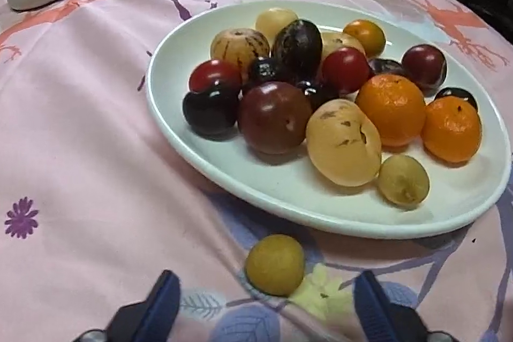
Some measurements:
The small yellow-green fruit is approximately 2.5 centimetres in width.
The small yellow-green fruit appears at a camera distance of 13.0 centimetres.
